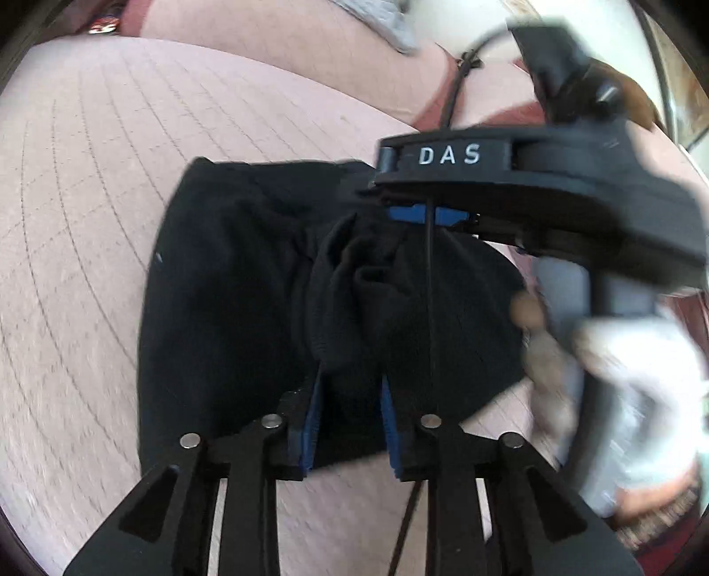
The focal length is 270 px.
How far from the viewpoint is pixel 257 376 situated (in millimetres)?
115

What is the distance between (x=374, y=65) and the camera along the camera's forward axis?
1.197 feet

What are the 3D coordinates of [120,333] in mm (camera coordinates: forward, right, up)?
(97, -114, -17)

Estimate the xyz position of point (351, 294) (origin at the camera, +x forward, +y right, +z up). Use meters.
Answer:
(0.128, 0.000, 0.002)

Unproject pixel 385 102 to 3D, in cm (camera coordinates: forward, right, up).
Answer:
(43.3, 6.4, 38.4)

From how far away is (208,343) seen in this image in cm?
10.7

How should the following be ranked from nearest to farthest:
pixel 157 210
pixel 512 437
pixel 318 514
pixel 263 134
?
1. pixel 512 437
2. pixel 318 514
3. pixel 157 210
4. pixel 263 134

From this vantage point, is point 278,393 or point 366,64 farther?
point 366,64

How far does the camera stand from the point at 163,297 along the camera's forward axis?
0.351 feet

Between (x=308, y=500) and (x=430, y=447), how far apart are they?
0.087 m

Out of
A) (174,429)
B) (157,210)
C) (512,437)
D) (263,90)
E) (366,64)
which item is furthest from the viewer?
(366,64)

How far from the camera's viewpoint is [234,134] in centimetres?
19.5

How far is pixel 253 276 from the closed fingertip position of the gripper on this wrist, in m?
0.067

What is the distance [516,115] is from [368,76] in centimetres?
36.6

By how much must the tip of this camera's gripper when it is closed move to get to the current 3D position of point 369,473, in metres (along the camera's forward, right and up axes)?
(0.006, 0.010, -0.068)

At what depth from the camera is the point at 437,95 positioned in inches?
17.01

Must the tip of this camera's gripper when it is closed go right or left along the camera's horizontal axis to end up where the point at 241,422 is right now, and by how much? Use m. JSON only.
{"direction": "left", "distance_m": 0.048}

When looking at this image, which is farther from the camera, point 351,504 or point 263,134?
point 263,134

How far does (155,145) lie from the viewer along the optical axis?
5.70 inches

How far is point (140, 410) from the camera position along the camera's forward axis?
3.39 inches

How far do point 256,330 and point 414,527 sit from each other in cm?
16.5

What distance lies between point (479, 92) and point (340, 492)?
31.64 inches

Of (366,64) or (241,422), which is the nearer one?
(241,422)

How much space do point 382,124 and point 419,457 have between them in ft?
1.554

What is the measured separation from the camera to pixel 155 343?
0.098 metres

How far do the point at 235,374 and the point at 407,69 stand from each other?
56.1 cm

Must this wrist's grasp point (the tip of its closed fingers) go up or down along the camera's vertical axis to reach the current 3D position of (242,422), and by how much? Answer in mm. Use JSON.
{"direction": "down", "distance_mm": 20}
